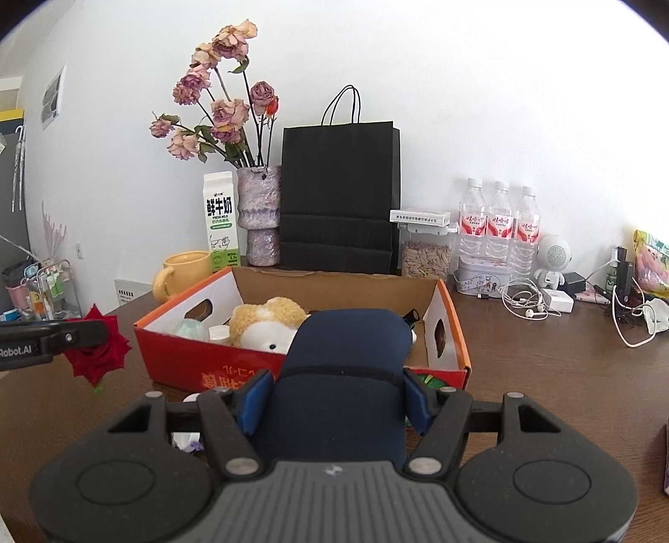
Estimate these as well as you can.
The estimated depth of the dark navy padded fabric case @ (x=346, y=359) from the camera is 13.6 cm.
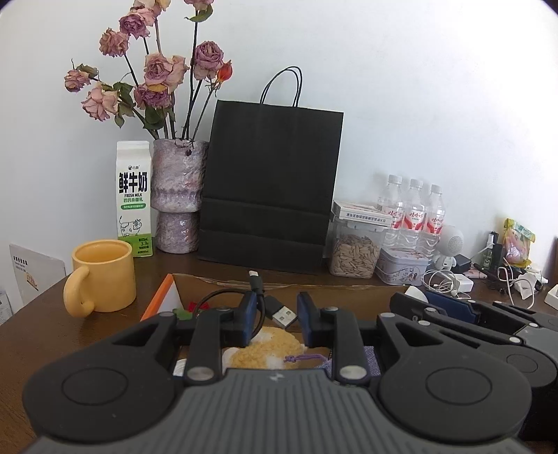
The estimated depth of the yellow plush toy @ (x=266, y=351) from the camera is 20.9 cm.
